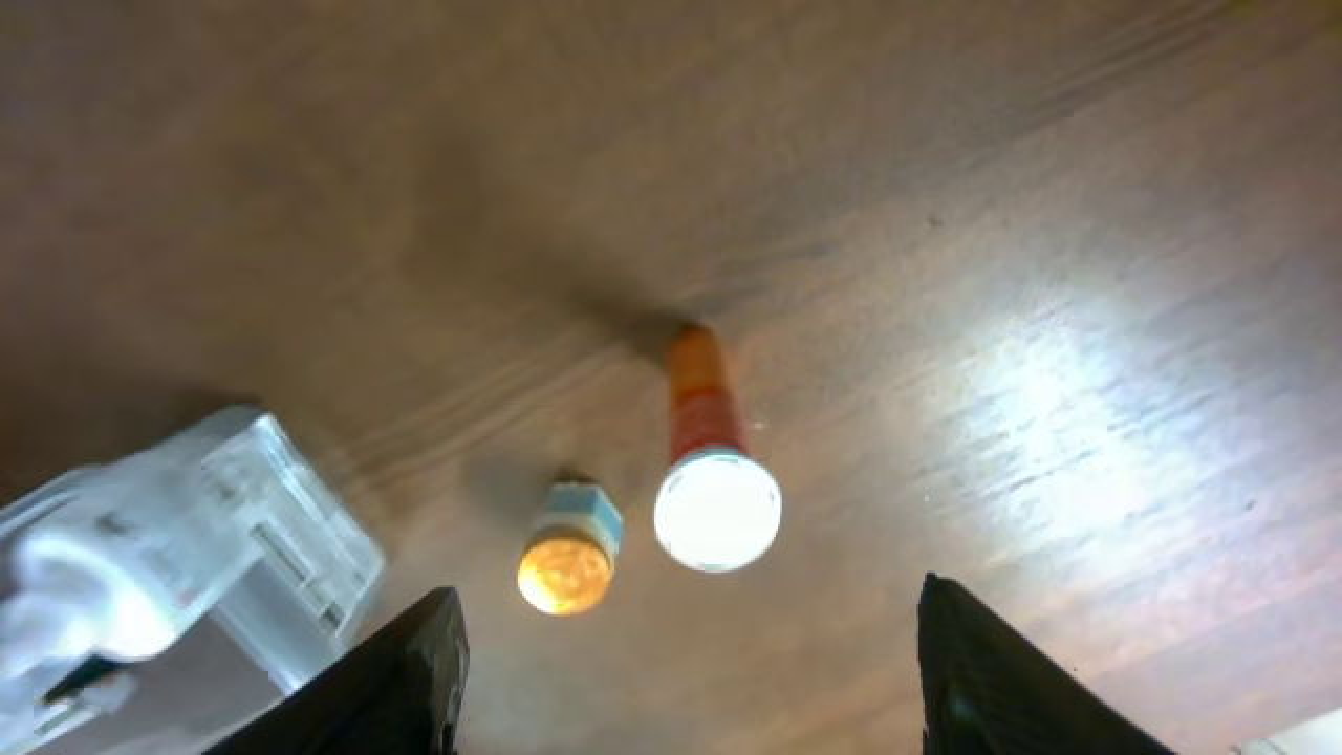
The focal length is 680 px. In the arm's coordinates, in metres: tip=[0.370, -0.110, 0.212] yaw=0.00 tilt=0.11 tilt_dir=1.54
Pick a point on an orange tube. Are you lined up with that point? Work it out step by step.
Orange tube: at (711, 449)
Going straight down, the gripper lands at: (666, 299)
Offset right in the picture: about 0.013 m
Offset up in the picture: about -0.015 m
Picture right, in the arm's axes = (cos(yaw), sin(yaw)) = (cos(0.00), sin(0.00)) = (1.000, 0.000)
Picture up, in the arm's axes = (-sin(yaw), cos(yaw)) = (0.000, 1.000)
Move = offset right * picture right + offset up * picture up = 0.013 * (1.000, 0.000) + (-0.015) * (0.000, 1.000) = (0.013, -0.015) m
Goal = tip + move = (0.370, -0.110) + (0.013, -0.015) = (0.383, -0.125) m
Distance to move = sqrt(0.013^2 + (-0.015)^2) = 0.01985 m
Lined up (within 0.02 m)? 0.01985 < 0.02, so yes
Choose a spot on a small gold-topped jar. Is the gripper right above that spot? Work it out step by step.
Small gold-topped jar: at (569, 550)
Going straight down, the gripper lands at: (666, 299)
Offset right in the picture: about -0.040 m
Offset up in the picture: about -0.097 m
Picture right, in the arm's axes = (cos(yaw), sin(yaw)) = (cos(0.00), sin(0.00)) = (1.000, 0.000)
Picture up, in the arm's axes = (-sin(yaw), cos(yaw)) = (0.000, 1.000)
Move = offset right * picture right + offset up * picture up = -0.040 * (1.000, 0.000) + (-0.097) * (0.000, 1.000) = (-0.040, -0.097) m
Goal = tip + move = (0.370, -0.110) + (-0.040, -0.097) = (0.330, -0.207) m
Distance to move = sqrt((-0.040)^2 + (-0.097)^2) = 0.105 m
Lined up (within 0.02 m)? 0.105 >= 0.02, so no
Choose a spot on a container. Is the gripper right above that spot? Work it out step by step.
Container: at (317, 550)
Going straight down, the gripper lands at: (666, 299)
Offset right in the picture: about -0.151 m
Offset up in the picture: about -0.102 m
Picture right, in the arm's axes = (cos(yaw), sin(yaw)) = (cos(0.00), sin(0.00)) = (1.000, 0.000)
Picture up, in the arm's axes = (-sin(yaw), cos(yaw)) = (0.000, 1.000)
Move = offset right * picture right + offset up * picture up = -0.151 * (1.000, 0.000) + (-0.102) * (0.000, 1.000) = (-0.151, -0.102) m
Goal = tip + move = (0.370, -0.110) + (-0.151, -0.102) = (0.219, -0.212) m
Distance to move = sqrt((-0.151)^2 + (-0.102)^2) = 0.182 m
Lined up (within 0.02 m)? 0.182 >= 0.02, so no
